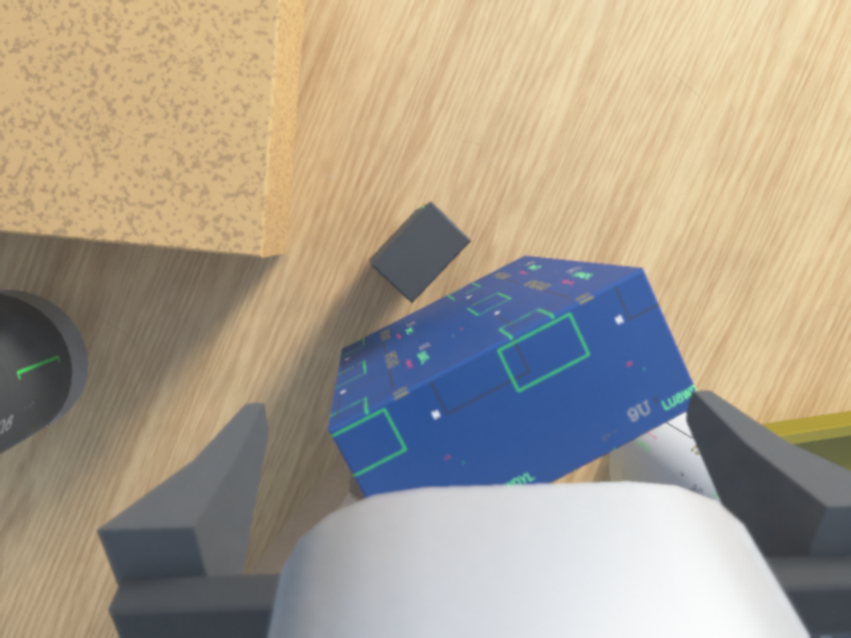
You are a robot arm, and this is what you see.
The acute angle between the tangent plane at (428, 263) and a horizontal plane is 0°.
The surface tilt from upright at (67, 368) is 1°.
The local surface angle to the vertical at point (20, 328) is 0°.
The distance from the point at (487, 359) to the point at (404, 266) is 64 mm.
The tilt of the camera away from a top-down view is 9°.
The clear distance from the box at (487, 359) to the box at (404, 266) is 11 mm.
